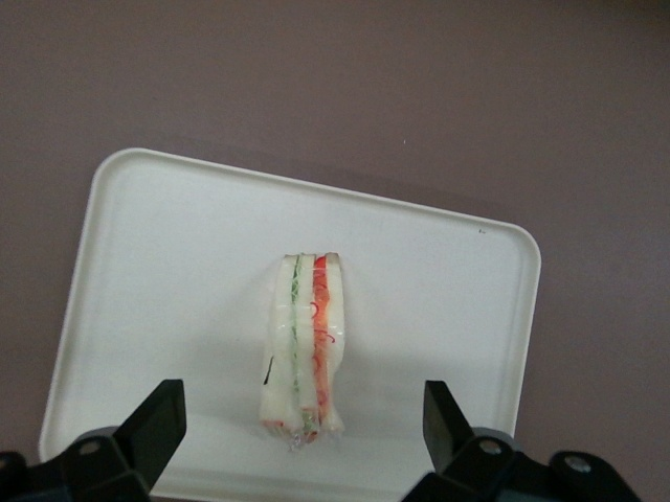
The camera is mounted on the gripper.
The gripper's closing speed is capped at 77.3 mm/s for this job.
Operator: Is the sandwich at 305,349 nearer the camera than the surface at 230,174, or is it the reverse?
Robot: The sandwich at 305,349
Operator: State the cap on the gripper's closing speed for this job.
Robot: The gripper's closing speed is capped at 77.3 mm/s.
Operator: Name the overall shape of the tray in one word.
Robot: Rectangular
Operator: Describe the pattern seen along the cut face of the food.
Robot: It has lengthwise stripes of white, green and red.
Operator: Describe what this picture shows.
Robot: A sandwich in clear wrapping lies on a white tray on a brownish surface, with two black gripper fingers at the bottom edge.
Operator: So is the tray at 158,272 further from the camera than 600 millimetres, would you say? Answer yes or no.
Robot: No
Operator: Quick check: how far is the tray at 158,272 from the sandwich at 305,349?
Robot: 145 millimetres
